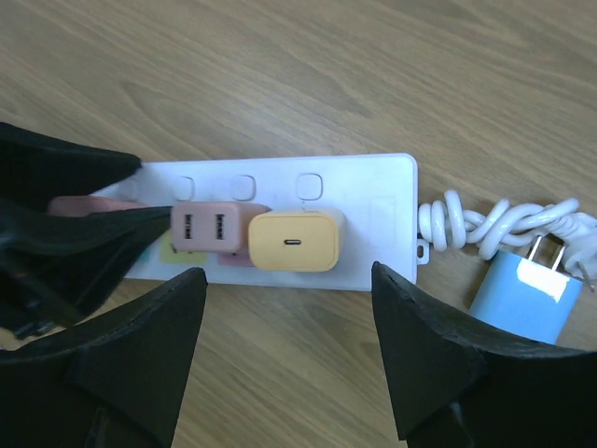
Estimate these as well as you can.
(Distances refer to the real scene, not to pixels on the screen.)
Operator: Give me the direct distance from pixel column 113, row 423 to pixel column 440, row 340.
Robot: Approx. 7.1 cm.
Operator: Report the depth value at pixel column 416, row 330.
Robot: Approx. 9.1 cm.
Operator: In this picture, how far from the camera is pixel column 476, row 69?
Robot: Approx. 22.7 cm.
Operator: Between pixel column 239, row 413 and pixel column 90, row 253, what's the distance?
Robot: Approx. 15.8 cm.
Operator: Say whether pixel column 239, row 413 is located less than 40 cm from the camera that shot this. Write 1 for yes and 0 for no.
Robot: 1
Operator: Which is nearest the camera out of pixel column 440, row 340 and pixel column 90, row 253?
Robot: Pixel column 440, row 340.
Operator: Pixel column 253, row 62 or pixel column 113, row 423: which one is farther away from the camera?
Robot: Pixel column 253, row 62.
